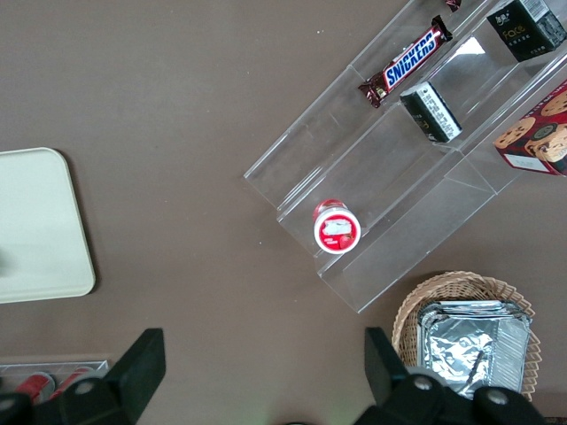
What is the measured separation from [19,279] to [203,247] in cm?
34.8

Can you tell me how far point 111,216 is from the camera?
58.8 centimetres

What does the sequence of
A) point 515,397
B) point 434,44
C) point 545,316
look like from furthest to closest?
point 545,316, point 434,44, point 515,397

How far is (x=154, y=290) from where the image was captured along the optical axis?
2.022 ft

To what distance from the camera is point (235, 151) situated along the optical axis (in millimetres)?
558

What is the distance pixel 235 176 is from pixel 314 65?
0.215 m

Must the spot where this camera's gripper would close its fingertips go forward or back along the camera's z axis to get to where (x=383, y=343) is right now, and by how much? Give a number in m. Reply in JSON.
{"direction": "back", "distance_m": 0.036}

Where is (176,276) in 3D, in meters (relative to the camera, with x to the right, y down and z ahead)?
(-0.198, 0.114, 0.609)

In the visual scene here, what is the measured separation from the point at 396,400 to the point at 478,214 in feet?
1.848

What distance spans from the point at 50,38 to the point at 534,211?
0.829m

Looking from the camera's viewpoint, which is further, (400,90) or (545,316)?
(545,316)

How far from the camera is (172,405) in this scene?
0.669 m

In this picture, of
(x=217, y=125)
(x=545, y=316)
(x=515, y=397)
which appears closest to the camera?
(x=515, y=397)

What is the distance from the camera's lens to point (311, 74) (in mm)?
528

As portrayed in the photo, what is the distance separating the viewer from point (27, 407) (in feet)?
0.305

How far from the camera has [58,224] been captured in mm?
592

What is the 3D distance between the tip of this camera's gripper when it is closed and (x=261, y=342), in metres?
0.515

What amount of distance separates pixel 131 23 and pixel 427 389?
2.011 ft

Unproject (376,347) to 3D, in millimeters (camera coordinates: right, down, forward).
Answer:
(31, 46, 117)

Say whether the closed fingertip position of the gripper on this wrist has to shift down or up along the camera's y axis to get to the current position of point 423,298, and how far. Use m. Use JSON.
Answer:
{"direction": "down", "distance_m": 0.092}

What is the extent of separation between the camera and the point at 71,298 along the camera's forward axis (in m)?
0.624

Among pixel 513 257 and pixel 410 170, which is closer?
pixel 410 170

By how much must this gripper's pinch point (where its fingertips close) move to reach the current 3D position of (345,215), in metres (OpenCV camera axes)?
(0.077, -0.050, 0.246)

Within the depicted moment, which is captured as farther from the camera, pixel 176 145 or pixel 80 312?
pixel 80 312

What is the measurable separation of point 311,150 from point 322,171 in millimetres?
39

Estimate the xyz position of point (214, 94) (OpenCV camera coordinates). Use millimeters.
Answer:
(-115, -188, 539)

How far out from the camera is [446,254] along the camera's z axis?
58.4 centimetres
